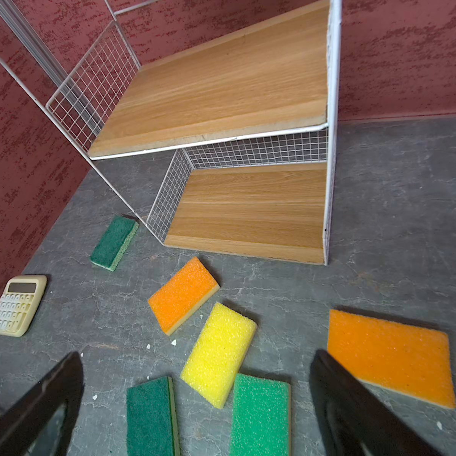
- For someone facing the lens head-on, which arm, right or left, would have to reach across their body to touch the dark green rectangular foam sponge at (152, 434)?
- left
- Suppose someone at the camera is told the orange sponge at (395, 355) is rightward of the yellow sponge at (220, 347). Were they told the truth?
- yes
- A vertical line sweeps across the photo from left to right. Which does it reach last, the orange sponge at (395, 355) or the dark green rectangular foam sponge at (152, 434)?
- the orange sponge
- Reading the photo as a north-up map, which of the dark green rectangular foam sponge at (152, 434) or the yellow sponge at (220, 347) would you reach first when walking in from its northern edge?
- the yellow sponge
